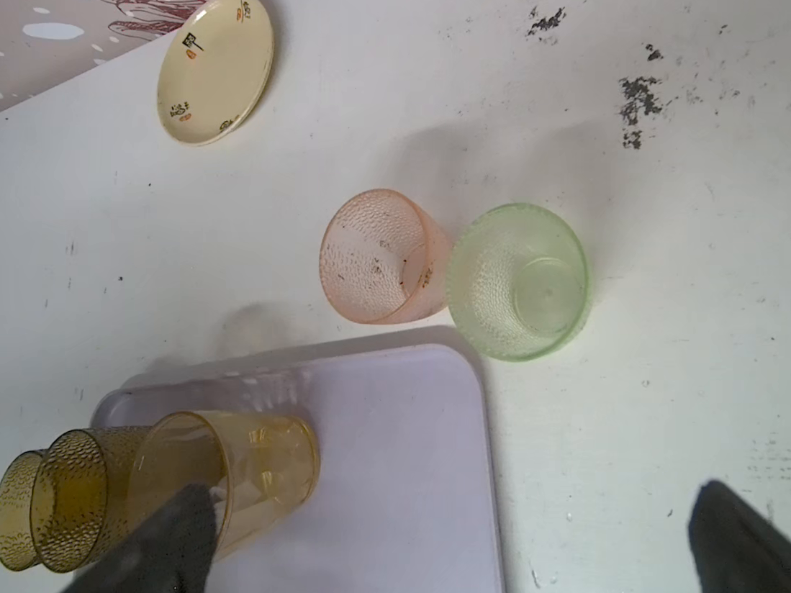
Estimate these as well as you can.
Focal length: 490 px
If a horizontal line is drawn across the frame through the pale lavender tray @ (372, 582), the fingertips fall above it.
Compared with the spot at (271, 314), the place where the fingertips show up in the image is lower.
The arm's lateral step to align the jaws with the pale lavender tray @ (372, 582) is 5.4 cm left.
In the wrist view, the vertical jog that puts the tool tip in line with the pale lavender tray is 24.3 cm down.
